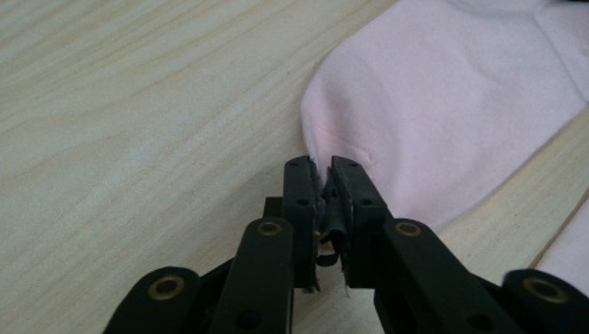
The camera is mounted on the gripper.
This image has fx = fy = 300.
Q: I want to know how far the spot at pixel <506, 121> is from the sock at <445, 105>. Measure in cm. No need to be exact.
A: About 3 centimetres
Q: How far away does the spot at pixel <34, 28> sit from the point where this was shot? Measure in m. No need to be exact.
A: About 0.12 metres
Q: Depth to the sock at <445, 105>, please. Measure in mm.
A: About 125 millimetres
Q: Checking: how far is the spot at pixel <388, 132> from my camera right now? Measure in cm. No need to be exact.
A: About 10 centimetres
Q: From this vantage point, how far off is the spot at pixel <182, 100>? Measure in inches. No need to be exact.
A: About 5 inches
